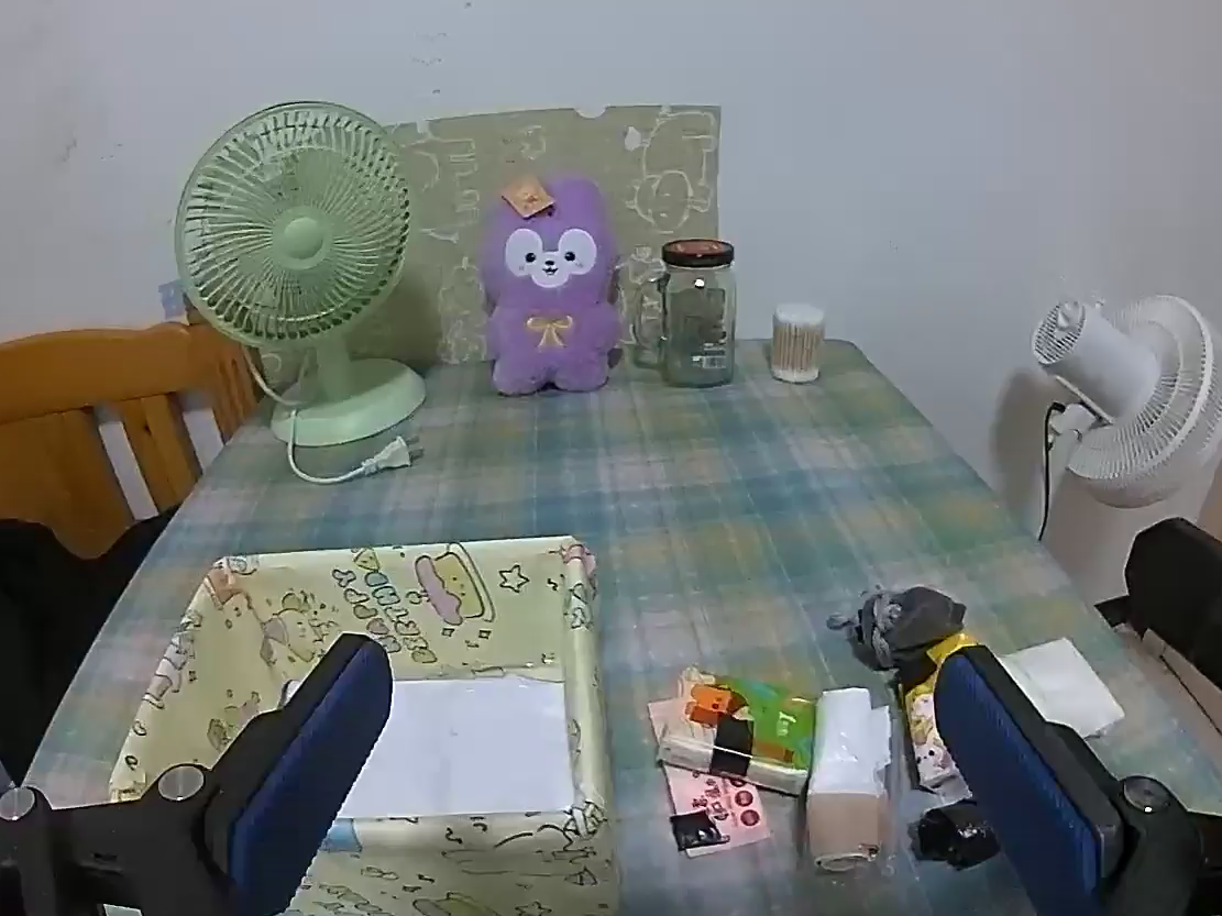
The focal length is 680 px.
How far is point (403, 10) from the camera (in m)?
0.56
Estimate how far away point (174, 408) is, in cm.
70.6
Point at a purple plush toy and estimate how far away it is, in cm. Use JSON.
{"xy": [550, 264], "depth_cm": 64.6}
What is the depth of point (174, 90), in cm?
53.9
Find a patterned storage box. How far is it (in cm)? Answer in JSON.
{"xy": [495, 606], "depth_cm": 32.2}
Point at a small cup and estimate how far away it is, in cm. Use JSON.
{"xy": [794, 353], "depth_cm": 69.0}
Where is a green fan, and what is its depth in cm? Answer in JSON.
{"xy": [294, 219], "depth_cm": 46.6}
